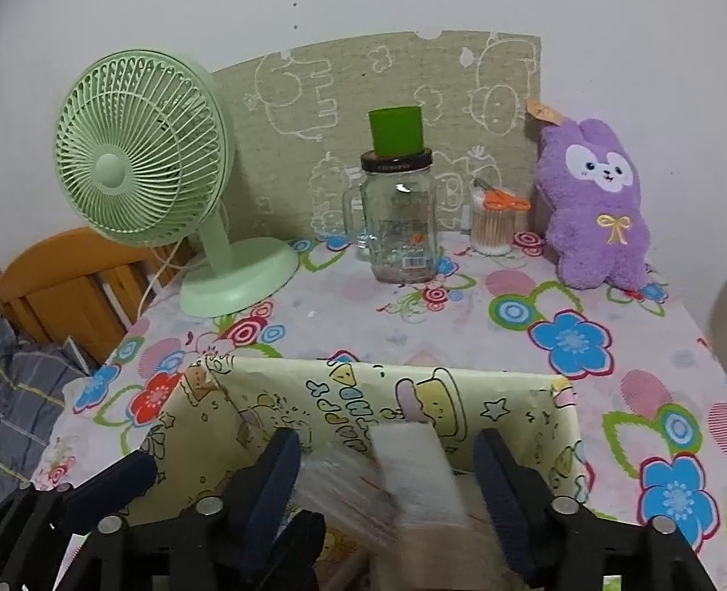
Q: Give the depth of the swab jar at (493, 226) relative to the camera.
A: 15.8 in
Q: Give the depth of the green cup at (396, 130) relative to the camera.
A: 12.3 in
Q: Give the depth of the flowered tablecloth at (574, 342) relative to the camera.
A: 11.1 in
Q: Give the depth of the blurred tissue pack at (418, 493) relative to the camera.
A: 4.9 in
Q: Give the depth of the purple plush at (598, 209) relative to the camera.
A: 12.5 in
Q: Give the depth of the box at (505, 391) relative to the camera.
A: 5.7 in
